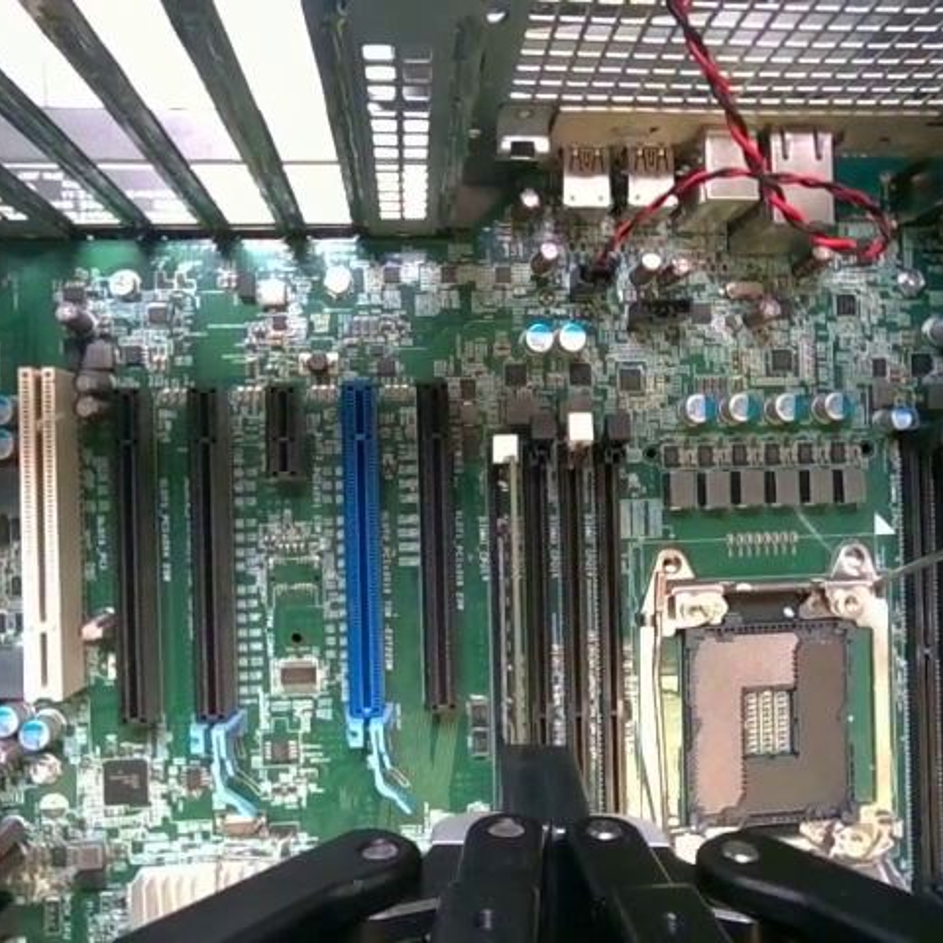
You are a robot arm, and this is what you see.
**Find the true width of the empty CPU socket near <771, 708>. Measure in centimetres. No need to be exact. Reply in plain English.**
roughly 5 cm

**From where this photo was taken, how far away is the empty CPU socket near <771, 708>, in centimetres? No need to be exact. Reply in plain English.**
23 cm from the camera.

